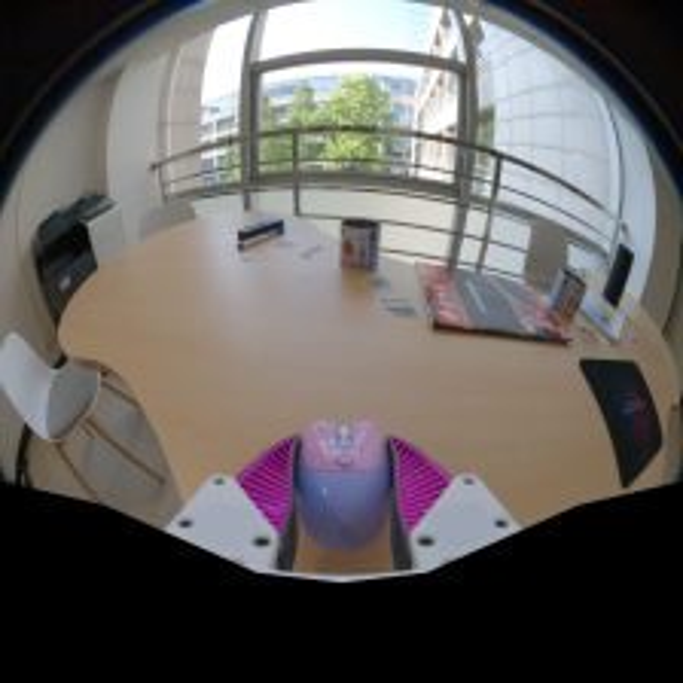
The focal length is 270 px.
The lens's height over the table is 21.5 cm.
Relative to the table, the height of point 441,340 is 0.0 cm.
